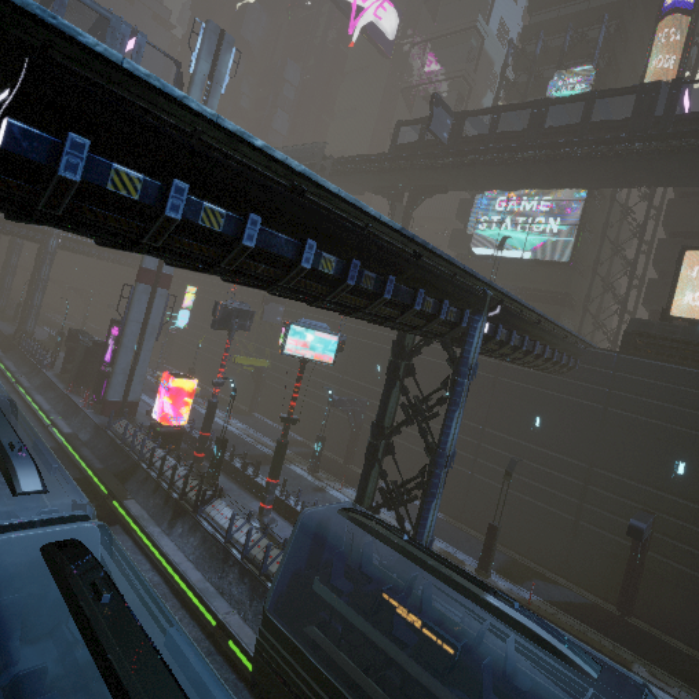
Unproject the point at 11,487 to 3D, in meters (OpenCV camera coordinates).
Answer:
(-6.68, 2.70, 8.98)

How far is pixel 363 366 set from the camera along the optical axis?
33799 mm

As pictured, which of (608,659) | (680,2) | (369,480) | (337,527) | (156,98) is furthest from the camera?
(680,2)

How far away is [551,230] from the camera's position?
118ft

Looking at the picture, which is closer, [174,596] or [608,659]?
[174,596]

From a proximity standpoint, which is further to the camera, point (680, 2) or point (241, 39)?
point (241, 39)

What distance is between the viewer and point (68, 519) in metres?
8.94

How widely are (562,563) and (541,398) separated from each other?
27.9ft

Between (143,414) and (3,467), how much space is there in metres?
23.8

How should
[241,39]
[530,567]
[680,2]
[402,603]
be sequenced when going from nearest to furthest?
[402,603], [530,567], [680,2], [241,39]

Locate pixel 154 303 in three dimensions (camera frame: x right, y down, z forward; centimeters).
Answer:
(-1319, -323, 2986)

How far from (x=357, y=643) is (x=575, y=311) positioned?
34.2 meters

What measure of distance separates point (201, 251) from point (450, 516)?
83.5 ft

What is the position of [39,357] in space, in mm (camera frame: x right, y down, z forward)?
(-26425, 500, 37911)

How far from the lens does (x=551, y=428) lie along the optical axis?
24665 millimetres

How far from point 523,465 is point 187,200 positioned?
945 inches

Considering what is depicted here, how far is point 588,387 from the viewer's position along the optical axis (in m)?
23.5

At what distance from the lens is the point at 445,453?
564 inches

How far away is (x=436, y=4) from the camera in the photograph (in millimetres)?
53377

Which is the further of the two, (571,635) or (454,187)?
(454,187)

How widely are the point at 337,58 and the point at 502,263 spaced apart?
2025 inches

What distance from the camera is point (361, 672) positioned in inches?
398

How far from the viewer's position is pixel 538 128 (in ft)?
89.9
